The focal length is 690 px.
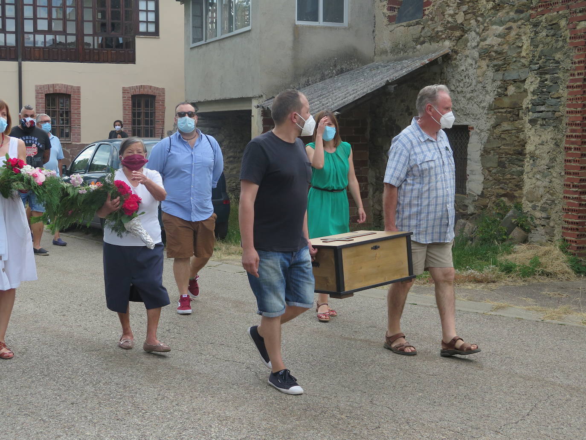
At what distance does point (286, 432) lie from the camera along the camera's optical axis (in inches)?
153

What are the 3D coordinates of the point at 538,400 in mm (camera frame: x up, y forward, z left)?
(-1165, 4434, -1588)

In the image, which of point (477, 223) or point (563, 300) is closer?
point (563, 300)

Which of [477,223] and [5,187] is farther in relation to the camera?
[477,223]

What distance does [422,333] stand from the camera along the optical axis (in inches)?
239

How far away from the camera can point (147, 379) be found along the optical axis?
4.78 m

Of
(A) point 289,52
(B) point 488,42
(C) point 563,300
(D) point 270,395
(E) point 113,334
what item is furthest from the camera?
(A) point 289,52

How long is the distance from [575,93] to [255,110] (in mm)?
7263

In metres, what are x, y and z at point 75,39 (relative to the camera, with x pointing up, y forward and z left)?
(6.92, 26.34, 8.37)

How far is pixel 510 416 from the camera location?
415 centimetres

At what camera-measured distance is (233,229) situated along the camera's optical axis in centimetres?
1235

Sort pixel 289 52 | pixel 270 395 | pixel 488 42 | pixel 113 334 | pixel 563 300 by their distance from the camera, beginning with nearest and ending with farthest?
pixel 270 395
pixel 113 334
pixel 563 300
pixel 488 42
pixel 289 52

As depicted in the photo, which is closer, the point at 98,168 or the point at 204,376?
the point at 204,376

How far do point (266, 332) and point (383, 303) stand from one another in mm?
2982

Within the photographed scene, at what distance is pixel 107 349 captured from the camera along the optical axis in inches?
217

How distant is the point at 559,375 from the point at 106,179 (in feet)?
12.0

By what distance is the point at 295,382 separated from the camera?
4559mm

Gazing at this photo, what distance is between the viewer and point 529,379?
4.85 meters

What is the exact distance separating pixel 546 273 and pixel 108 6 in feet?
74.3

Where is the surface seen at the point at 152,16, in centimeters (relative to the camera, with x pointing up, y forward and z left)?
(793, 2677, 547)

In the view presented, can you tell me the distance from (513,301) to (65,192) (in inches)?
184

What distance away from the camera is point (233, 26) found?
15547 millimetres

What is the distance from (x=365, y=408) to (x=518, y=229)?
6.24 metres
